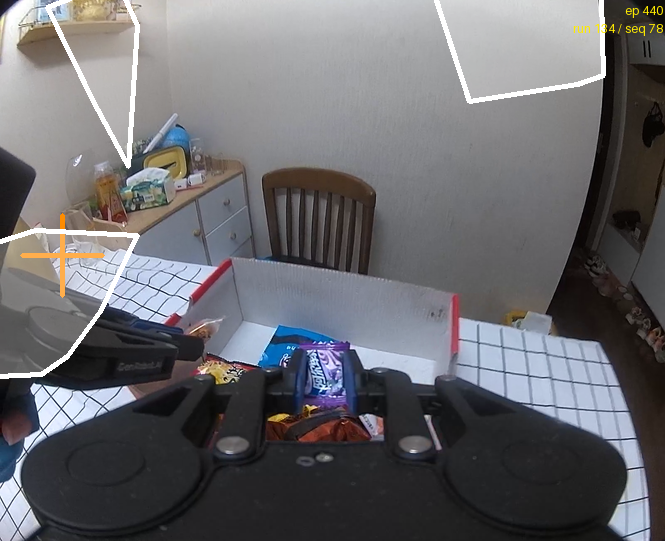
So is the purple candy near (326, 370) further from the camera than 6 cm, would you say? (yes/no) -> yes
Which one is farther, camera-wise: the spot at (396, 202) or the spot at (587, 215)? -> the spot at (587, 215)
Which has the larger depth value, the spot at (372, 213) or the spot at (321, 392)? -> the spot at (372, 213)
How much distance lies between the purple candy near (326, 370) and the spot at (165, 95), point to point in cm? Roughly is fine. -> 133 cm
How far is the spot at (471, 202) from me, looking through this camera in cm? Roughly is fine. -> 94 cm
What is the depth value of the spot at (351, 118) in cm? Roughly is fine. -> 90 cm
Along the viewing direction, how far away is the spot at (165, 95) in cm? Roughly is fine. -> 96 cm
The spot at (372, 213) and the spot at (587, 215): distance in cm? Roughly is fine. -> 248 cm
